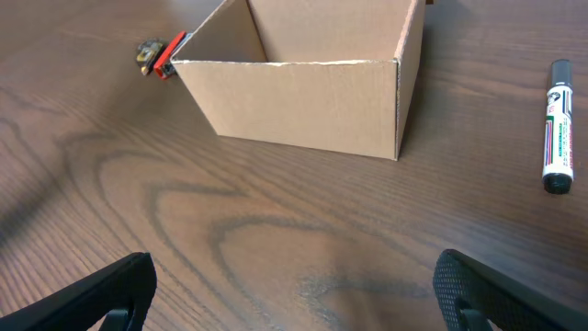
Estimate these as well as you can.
the spot at (23, 156) depth:
0.410 meters
direct distance the spot at (399, 290)–the spot at (228, 103):
0.211 meters
farther one between the spot at (157, 82) and the spot at (152, 176):
The spot at (157, 82)
3D distance between the spot at (23, 156) and the spot at (90, 51):
0.285 meters
